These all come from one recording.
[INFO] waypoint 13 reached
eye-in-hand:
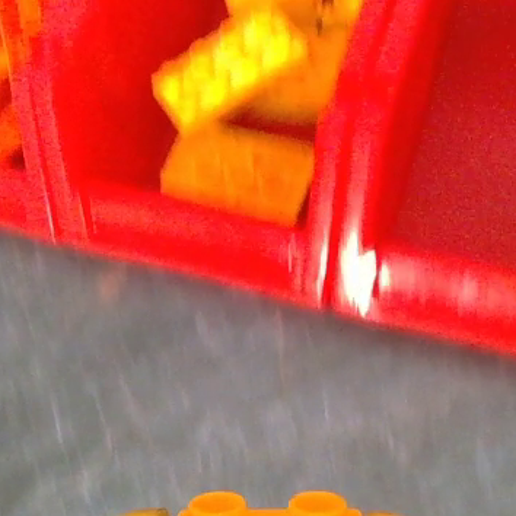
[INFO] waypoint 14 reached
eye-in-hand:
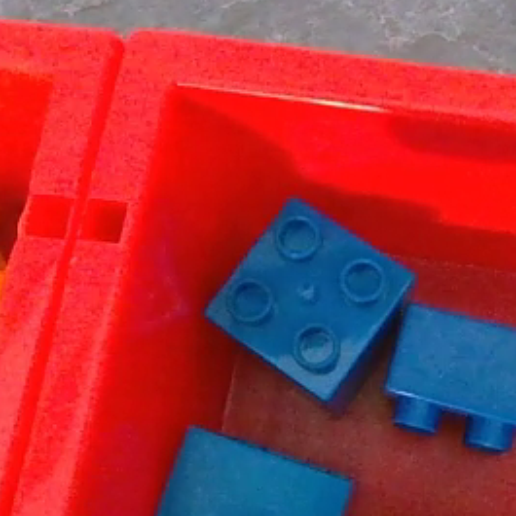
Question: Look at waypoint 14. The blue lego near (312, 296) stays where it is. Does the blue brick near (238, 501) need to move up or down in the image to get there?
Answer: up

